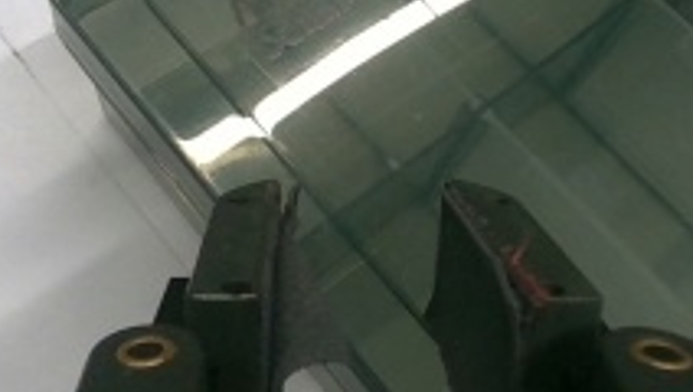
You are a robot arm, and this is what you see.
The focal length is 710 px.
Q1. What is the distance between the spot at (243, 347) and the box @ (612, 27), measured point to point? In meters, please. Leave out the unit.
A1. 0.118

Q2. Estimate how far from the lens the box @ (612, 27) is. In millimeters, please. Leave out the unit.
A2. 156

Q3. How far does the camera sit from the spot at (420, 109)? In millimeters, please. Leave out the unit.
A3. 129

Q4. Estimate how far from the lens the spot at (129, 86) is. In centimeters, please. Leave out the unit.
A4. 11.9

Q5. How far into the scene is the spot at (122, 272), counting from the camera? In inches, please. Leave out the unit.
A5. 6.0

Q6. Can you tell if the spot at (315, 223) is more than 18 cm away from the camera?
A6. No

